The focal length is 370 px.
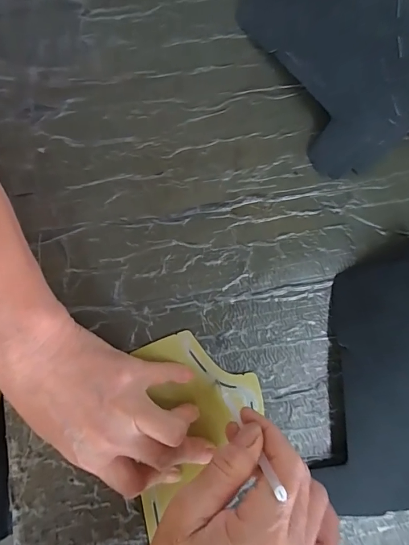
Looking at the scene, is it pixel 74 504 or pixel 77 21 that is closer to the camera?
pixel 74 504

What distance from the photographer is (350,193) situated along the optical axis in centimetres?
32.3

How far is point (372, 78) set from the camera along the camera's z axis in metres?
0.306

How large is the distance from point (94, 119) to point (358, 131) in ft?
0.759

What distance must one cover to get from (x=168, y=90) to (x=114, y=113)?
5.3 centimetres

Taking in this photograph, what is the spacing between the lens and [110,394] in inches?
8.94

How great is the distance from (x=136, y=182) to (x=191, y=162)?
0.169 ft

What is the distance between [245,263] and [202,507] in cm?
17.3

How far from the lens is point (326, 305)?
0.311 metres

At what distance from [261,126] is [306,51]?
0.239 ft

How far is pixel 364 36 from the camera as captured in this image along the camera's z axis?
0.299 meters

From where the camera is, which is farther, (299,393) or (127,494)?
(299,393)

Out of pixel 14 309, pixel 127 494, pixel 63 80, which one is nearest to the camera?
pixel 14 309

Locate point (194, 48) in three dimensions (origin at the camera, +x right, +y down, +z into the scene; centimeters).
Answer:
(-0.9, -20.9, 32.3)

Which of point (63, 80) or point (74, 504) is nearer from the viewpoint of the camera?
point (74, 504)

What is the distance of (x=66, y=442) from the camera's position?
22.6 cm

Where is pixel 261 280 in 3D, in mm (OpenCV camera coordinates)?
(48, 6, 309)

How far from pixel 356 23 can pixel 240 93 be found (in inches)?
4.29

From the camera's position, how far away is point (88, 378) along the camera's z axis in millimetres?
225

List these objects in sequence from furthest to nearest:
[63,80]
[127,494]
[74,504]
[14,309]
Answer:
1. [63,80]
2. [74,504]
3. [127,494]
4. [14,309]

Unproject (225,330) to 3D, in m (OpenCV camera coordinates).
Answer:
(0.017, 0.046, 0.302)

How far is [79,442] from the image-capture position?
225mm

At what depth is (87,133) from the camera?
1.003ft
